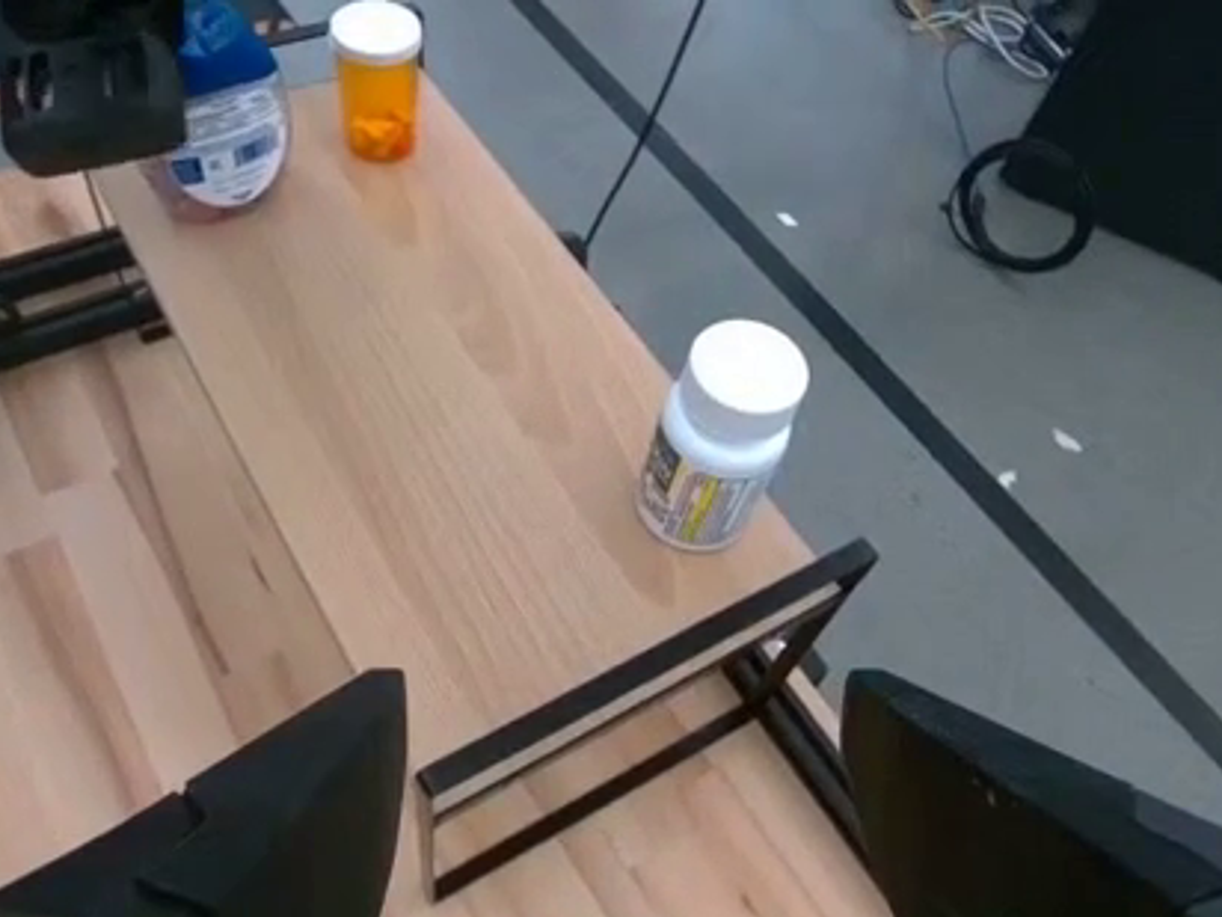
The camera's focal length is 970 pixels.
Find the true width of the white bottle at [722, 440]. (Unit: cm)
4.8 centimetres

